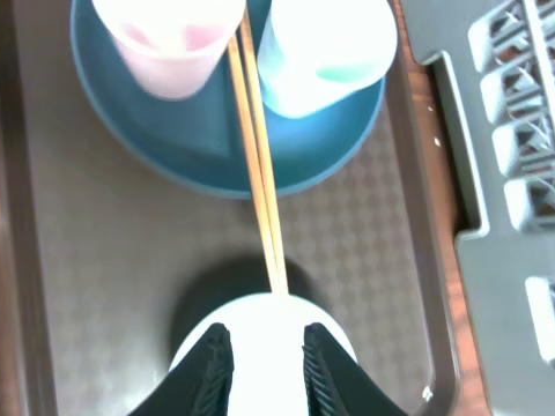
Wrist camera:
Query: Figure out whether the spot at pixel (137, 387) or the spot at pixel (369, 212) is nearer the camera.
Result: the spot at pixel (137, 387)
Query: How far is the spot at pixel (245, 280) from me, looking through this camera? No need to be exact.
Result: about 27 cm
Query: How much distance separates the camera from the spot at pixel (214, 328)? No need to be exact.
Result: about 9 cm
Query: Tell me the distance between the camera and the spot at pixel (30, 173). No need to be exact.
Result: about 23 cm
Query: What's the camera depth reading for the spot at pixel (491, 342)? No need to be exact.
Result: about 31 cm
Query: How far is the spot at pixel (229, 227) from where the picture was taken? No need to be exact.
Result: about 27 cm
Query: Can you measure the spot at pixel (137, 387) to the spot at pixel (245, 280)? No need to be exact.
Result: about 10 cm
